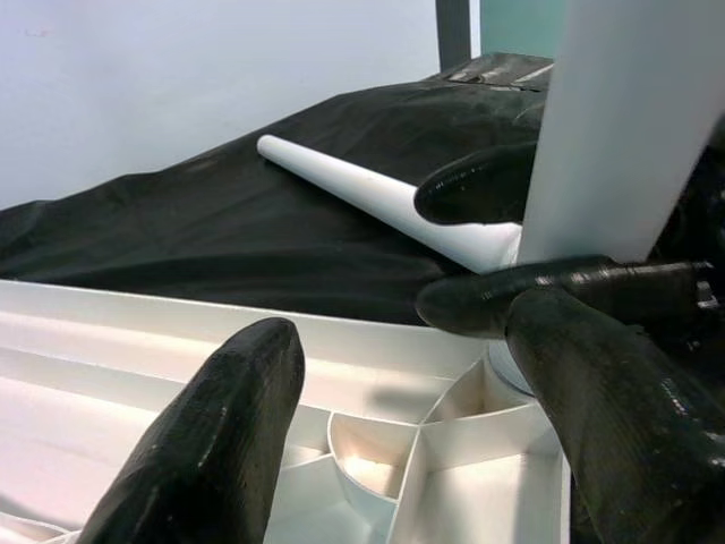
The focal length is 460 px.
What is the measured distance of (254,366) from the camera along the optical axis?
0.075m

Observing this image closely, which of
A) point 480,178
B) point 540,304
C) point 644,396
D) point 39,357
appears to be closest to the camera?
point 644,396

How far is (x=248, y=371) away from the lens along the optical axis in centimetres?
7.3

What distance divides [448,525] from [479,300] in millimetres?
93

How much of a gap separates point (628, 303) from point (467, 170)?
0.072m

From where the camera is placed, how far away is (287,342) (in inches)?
3.61

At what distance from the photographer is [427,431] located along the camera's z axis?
6.69 inches

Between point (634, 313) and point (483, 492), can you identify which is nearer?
point (634, 313)

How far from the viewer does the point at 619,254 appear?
0.112 metres

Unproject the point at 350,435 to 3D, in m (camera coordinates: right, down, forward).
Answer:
(-0.006, 0.063, 0.179)

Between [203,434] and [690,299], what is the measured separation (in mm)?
112

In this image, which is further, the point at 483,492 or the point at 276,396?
the point at 483,492

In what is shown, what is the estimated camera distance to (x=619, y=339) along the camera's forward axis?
0.073m

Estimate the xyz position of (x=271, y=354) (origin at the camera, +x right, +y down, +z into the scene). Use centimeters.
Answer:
(-1.7, 1.5, 8.2)

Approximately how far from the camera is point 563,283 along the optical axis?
0.364ft

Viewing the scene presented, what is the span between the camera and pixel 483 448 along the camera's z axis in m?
0.174

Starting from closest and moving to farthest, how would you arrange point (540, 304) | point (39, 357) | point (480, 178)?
point (540, 304)
point (480, 178)
point (39, 357)

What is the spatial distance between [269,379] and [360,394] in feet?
0.462

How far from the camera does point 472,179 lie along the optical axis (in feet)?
0.530

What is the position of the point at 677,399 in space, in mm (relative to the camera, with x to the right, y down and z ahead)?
(41, 17, 61)

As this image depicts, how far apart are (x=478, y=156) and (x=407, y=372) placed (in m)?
0.102

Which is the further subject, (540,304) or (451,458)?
(451,458)
